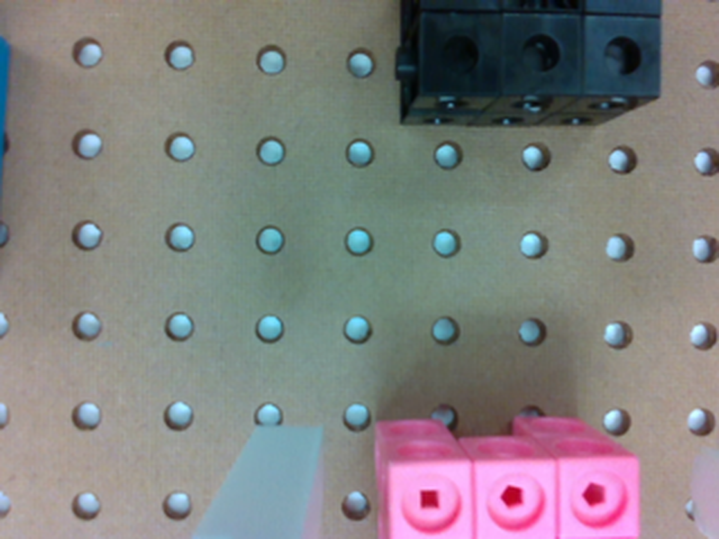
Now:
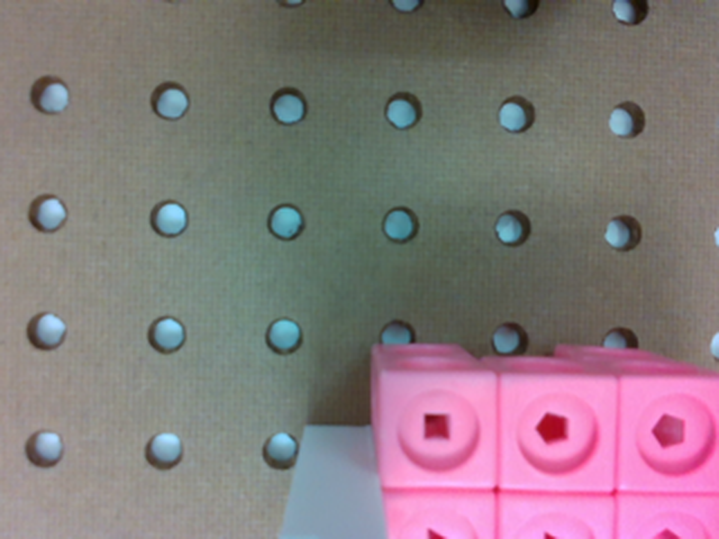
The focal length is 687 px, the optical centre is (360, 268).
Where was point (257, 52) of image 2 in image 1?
[335, 202]
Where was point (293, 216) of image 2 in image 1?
[362, 324]
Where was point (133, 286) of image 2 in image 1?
[243, 381]
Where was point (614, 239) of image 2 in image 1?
[611, 338]
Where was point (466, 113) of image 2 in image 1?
[495, 245]
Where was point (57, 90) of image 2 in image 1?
[183, 232]
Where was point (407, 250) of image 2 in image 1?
[451, 350]
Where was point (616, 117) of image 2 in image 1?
[612, 244]
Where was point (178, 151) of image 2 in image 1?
[276, 278]
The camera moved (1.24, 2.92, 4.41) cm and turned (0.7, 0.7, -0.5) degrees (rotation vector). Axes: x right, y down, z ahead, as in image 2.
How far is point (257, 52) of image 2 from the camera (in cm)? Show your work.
Same point in image 1: (335, 202)
Lens distortion: small
With the camera's turn undone = (335, 202) rotated by (-0.7, -0.7, 0.5) degrees = (327, 210)
Disparity in y = 210 − 52 = 158 px
Pixels from centre = 210 − 268 = -58 px
Depth = (focal length × move down − pixels from centre × move ahead) ÷ disparity = (687 × 2.92 − (-58) × 4.41) ÷ 158 = (2006.04 − (-255.78)) ÷ 158 = 2261.82 ÷ 158 = 14.3 cm
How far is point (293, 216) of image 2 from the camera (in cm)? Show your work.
Same point in image 1: (362, 324)
Lens distortion: small
With the camera's turn undone = (362, 324) rotated by (-0.7, -0.7, 0.5) degrees = (353, 332)
Disparity in y = 332 − 216 = 116 px
Pixels from centre = 332 − 268 = 64 px
Depth = (focal length × move down − pixels from centre × move ahead) ÷ disparity = (687 × 2.92 − 64 × 4.41) ÷ 116 = (2006.04 − 282.24) ÷ 116 = 1723.8 ÷ 116 = 14.9 cm
